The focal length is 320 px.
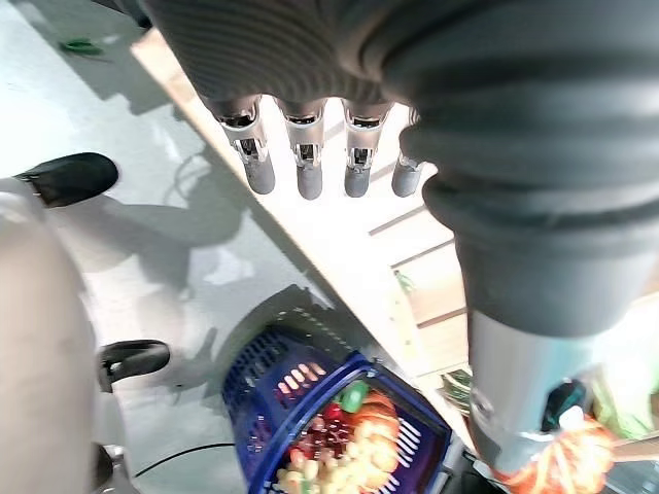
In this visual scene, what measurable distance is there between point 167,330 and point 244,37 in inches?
28.88

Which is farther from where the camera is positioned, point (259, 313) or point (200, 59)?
point (259, 313)

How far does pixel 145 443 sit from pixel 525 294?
2.936 ft

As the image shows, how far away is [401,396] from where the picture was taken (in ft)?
1.896

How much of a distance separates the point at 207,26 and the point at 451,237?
1.362 feet

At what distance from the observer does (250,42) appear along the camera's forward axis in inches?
2.64

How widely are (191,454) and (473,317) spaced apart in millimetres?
926

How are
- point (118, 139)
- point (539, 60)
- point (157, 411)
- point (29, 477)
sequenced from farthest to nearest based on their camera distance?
point (157, 411) > point (118, 139) > point (29, 477) > point (539, 60)

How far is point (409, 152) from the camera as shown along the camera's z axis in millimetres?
74

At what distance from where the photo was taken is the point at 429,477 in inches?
29.09

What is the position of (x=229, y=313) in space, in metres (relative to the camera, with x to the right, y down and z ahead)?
(-0.247, 0.110, 0.753)

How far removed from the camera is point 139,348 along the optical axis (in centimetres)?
61.7

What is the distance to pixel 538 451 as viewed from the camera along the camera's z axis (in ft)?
0.310

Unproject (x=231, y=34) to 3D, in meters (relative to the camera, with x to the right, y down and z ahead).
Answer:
(-0.021, -0.047, 0.066)

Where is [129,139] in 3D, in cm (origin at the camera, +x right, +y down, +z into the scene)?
(-36.6, -22.5, 57.8)

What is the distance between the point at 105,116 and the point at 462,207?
688mm

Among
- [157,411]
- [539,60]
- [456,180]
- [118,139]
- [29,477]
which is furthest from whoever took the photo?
[157,411]

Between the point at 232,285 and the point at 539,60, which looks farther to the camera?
the point at 232,285

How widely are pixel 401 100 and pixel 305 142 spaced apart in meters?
0.083

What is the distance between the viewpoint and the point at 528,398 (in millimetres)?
68

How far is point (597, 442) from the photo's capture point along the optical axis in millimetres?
547

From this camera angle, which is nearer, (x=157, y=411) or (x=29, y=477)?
(x=29, y=477)

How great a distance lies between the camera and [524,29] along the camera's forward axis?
3.9cm
